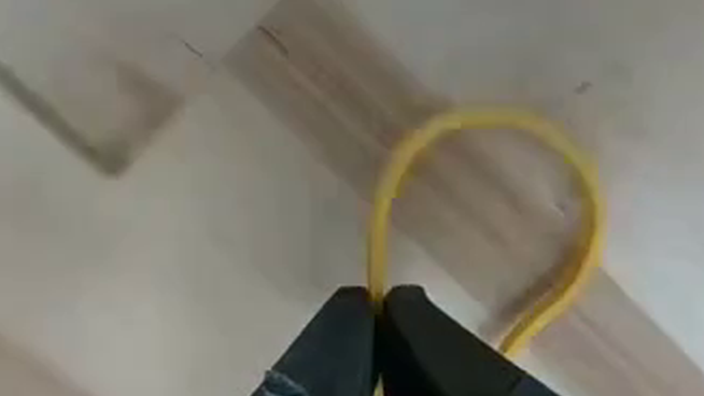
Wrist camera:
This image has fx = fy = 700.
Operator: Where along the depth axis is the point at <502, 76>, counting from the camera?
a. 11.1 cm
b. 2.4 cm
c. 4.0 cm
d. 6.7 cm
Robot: a. 11.1 cm
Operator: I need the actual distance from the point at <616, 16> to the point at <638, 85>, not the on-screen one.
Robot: 1.2 cm.
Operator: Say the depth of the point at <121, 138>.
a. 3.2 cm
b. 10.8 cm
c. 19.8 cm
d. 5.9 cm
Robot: b. 10.8 cm
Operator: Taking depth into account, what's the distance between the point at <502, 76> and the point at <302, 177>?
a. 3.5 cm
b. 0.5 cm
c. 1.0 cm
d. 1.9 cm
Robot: a. 3.5 cm
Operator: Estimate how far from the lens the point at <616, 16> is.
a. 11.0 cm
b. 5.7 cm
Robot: a. 11.0 cm
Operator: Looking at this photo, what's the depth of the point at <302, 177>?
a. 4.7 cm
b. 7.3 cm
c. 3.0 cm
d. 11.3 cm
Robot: d. 11.3 cm
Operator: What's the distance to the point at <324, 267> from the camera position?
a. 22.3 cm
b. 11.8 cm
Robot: b. 11.8 cm
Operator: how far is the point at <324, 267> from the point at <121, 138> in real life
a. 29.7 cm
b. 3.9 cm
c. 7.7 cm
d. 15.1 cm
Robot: b. 3.9 cm
